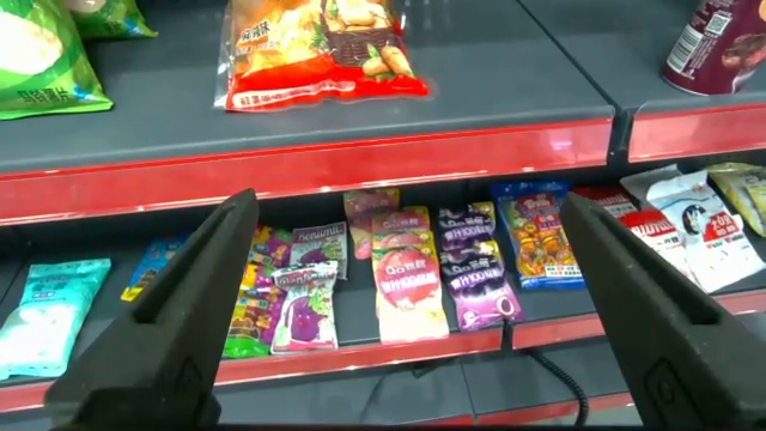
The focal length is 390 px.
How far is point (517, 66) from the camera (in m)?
0.379
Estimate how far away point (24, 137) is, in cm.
32.3
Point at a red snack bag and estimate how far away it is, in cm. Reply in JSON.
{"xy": [317, 48], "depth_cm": 31.8}
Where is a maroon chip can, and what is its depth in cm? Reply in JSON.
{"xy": [716, 55], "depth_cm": 32.1}
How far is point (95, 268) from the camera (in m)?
0.697
